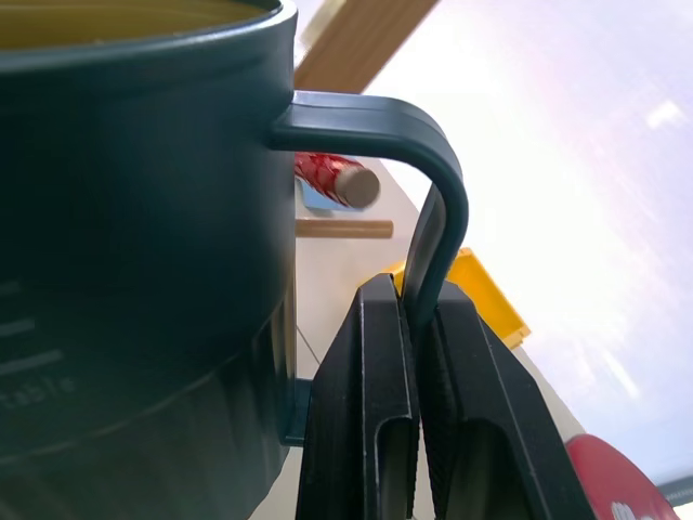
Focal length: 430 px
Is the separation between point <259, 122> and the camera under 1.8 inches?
nope
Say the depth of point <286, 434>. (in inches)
~4.1 inches
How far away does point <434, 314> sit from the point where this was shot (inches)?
~2.9 inches
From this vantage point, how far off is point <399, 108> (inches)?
~2.6 inches
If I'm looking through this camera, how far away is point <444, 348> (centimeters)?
~6.8 centimeters
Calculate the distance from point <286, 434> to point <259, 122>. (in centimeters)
~7.6 centimeters
